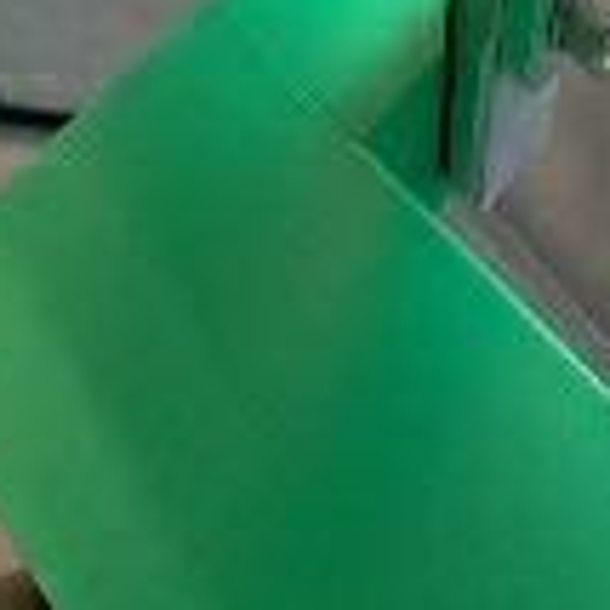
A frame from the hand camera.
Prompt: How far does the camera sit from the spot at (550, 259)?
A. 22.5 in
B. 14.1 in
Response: A

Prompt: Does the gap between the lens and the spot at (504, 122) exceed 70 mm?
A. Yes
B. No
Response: A

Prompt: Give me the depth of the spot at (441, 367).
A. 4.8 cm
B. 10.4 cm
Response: B

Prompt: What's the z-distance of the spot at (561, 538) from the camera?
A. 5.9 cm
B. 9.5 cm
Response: B

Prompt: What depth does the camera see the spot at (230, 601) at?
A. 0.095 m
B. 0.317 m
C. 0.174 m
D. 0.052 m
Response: A

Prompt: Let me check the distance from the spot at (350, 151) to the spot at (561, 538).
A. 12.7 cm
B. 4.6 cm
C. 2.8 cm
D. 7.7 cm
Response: B

